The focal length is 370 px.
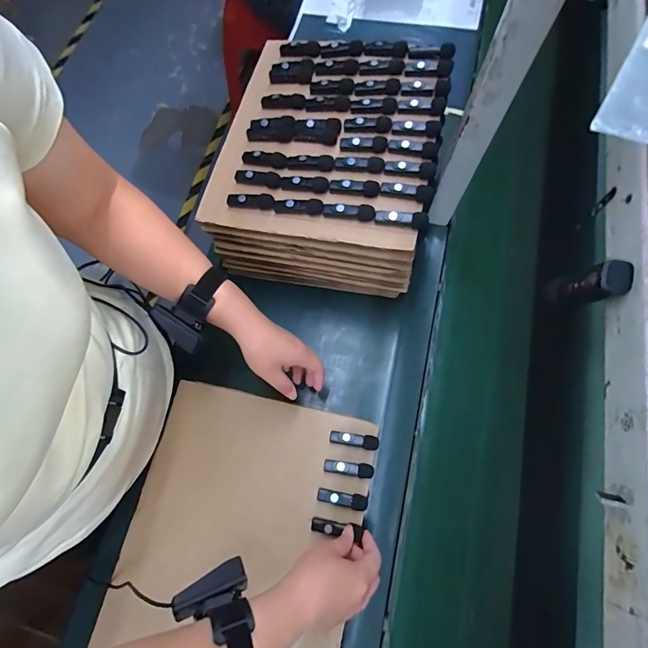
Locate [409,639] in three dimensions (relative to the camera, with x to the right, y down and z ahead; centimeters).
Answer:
(11.5, 42.4, 50.1)

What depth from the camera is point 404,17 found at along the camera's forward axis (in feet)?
2.675

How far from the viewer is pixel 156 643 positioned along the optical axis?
0.300 m

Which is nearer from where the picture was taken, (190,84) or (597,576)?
(597,576)

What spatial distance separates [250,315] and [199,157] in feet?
4.811

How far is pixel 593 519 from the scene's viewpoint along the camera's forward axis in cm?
49.8

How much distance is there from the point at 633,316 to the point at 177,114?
2.034 m

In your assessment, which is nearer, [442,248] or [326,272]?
[326,272]

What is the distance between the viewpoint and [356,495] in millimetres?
477

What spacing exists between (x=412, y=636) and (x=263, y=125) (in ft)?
2.408

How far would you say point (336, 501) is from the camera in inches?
18.71

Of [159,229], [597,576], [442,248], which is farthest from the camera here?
[442,248]

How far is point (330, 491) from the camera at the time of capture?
0.482m

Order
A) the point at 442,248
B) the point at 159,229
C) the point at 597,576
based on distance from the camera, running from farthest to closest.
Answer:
the point at 442,248
the point at 597,576
the point at 159,229

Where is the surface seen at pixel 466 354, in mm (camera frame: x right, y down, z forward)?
(256, 55, 670)

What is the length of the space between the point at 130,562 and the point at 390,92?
2.335 feet

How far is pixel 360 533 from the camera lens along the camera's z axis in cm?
46.3

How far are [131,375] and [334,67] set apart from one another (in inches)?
20.33

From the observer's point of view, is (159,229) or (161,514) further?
(161,514)

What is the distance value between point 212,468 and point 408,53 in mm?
647

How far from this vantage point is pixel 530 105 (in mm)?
498

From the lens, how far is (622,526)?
0.145 meters

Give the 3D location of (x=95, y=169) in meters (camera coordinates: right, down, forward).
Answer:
(-0.213, -0.144, 0.347)
